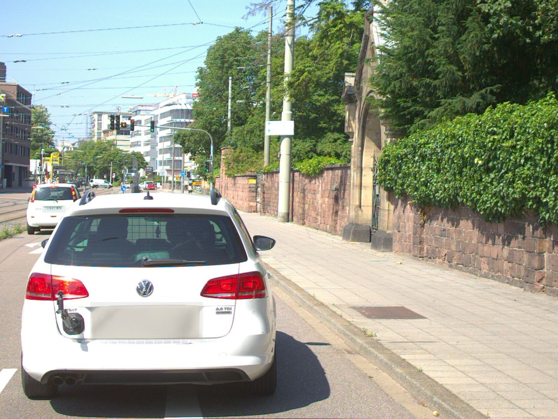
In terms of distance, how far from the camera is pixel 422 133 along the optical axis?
22371mm

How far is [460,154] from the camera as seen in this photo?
18.3 meters

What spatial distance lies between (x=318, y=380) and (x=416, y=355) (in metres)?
1.14

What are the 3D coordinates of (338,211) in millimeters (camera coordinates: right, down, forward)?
(1654, 41, 33388)

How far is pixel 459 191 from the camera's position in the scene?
19.0 m

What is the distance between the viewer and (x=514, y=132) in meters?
15.9

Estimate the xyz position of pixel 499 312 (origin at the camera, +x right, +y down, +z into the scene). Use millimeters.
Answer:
(2393, 1111, 13019)

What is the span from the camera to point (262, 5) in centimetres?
3131

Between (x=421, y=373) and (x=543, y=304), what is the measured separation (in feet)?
18.2

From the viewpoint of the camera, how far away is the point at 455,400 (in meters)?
8.00

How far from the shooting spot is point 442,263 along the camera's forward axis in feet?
67.1

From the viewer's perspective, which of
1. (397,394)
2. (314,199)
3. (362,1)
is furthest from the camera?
(314,199)

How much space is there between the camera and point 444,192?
67.8ft

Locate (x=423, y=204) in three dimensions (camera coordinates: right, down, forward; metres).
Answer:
(2.72, -0.09, 22.60)

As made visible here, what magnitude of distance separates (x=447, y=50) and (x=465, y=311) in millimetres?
10054

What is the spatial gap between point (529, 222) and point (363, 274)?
3.43 m

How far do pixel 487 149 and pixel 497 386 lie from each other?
898 centimetres

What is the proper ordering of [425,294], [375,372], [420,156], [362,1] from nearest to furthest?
1. [375,372]
2. [425,294]
3. [420,156]
4. [362,1]

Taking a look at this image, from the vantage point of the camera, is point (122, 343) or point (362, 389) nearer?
point (122, 343)

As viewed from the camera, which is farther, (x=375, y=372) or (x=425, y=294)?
(x=425, y=294)

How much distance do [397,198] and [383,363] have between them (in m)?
15.2

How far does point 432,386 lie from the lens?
27.9 feet

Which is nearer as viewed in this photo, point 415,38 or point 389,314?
point 389,314
